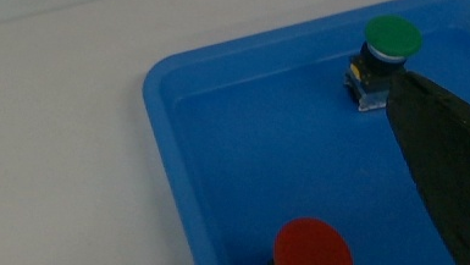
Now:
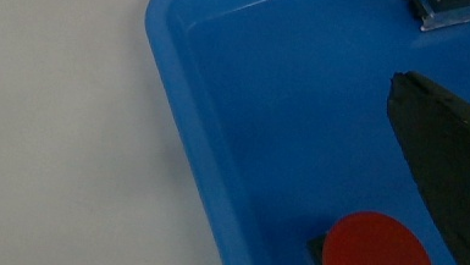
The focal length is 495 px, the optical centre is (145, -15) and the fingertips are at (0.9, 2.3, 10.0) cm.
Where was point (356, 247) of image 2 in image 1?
[298, 243]
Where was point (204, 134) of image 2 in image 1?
[188, 177]
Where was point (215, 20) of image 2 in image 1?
[198, 95]
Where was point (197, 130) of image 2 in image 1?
[182, 173]
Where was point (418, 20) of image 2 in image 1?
[356, 102]
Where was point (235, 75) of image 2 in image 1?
[212, 139]
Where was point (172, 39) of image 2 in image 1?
[164, 107]
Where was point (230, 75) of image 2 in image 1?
[208, 139]
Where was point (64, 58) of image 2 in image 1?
[72, 120]
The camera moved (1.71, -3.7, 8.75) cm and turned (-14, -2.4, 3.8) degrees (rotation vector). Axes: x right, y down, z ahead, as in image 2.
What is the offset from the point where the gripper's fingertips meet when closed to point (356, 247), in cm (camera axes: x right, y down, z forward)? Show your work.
Same point in image 1: (298, 243)
Lens distortion: small
With the camera's turn undone = (298, 243) rotated by (14, 2.4, -3.8) degrees = (319, 96)
Parallax in y = 96 - 247 = -151 px
Pixels from centre = 96 - (-15) = 111 px
Depth = (focal length * move down - pixels from centre * move ahead) / parallax = (495 * (-3.7) - 111 * 8.75) / (-151) = (-1831.5 - 971.25) / (-151) = -2802.75 / (-151) = 18.6 cm
Right of the camera = (x - centre x) * depth / focal length = (356 - 145) * 18.6 / 495 = 7.9 cm
Down from the camera = (y - centre y) * depth / focal length = (247 - (-15)) * 18.6 / 495 = 9.8 cm
Offset = (right, down, depth) - fingertips = (7.9, 9.8, 18.6) - (0.9, 2.3, 10.0) = (7.0, 7.5, 8.6) cm
Between the fingers? no
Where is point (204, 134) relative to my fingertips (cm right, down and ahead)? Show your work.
Same point in image 1: (188, 177)
Lens distortion: small
With the camera's turn undone = (188, 177) rotated by (14, 2.4, -3.8) degrees = (214, 44)
Parallax in y = 44 - 134 = -90 px
Pixels from centre = 44 - (-15) = 59 px
Depth = (focal length * move down - pixels from centre * move ahead) / parallax = (495 * (-3.7) - 59 * 8.75) / (-90) = (-1831.5 - 516.25) / (-90) = -2347.75 / (-90) = 26.1 cm
Right of the camera = (x - centre x) * depth / focal length = (204 - 145) * 26.1 / 495 = 3.1 cm
Down from the camera = (y - centre y) * depth / focal length = (134 - (-15)) * 26.1 / 495 = 7.9 cm
Offset = (right, down, depth) - fingertips = (3.1, 7.9, 26.1) - (0.9, 2.3, 10.0) = (2.2, 5.6, 16.1) cm
Between the fingers? no
